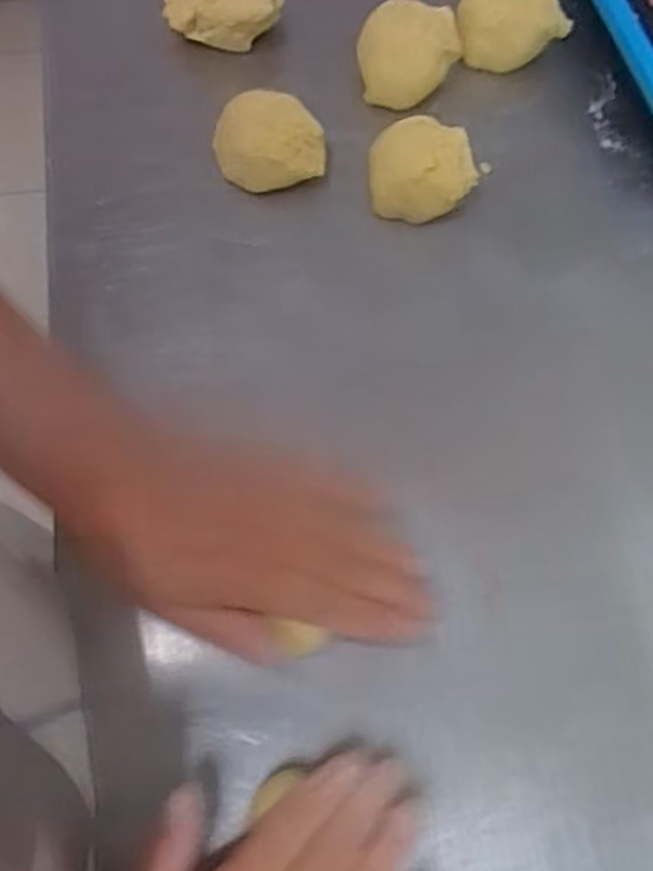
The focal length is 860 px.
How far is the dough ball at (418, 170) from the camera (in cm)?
48.5
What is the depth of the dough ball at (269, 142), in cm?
49.5
